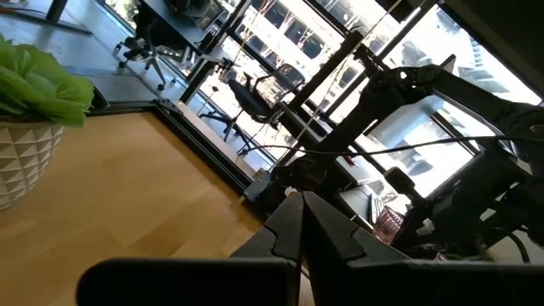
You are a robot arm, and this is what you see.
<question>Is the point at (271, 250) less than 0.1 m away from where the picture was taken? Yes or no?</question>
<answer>yes</answer>
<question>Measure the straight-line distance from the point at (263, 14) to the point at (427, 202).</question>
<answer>335.0 cm</answer>
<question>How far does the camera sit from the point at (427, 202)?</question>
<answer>40.0 cm</answer>
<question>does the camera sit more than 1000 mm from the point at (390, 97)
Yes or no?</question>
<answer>no</answer>
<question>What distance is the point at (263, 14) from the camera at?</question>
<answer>324.2 cm</answer>
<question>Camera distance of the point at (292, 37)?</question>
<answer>323.1 cm</answer>
